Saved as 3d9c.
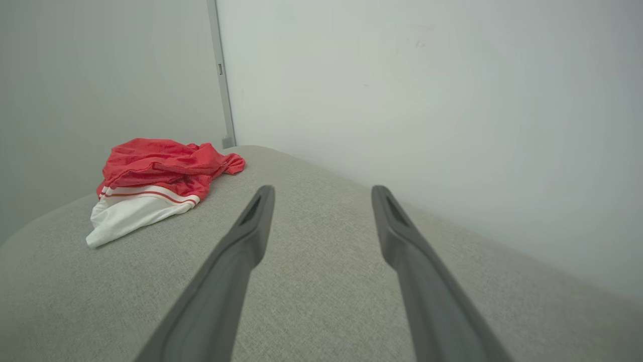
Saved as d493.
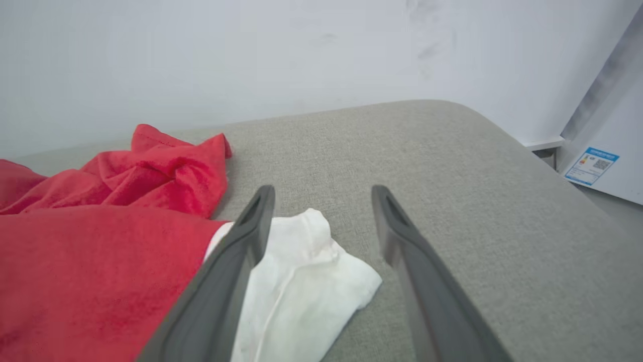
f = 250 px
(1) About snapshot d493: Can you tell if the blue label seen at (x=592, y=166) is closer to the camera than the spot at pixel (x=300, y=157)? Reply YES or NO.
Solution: NO
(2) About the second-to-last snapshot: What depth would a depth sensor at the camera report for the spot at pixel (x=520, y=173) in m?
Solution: approximately 0.435 m
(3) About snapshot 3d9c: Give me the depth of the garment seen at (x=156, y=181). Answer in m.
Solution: approximately 0.364 m
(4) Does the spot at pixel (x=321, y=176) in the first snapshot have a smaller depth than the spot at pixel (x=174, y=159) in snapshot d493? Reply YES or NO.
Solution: NO
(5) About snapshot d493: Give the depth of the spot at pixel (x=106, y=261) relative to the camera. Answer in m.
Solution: approximately 0.142 m
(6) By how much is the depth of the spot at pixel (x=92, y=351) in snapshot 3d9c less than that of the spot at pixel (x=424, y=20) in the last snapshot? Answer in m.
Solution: 0.247 m
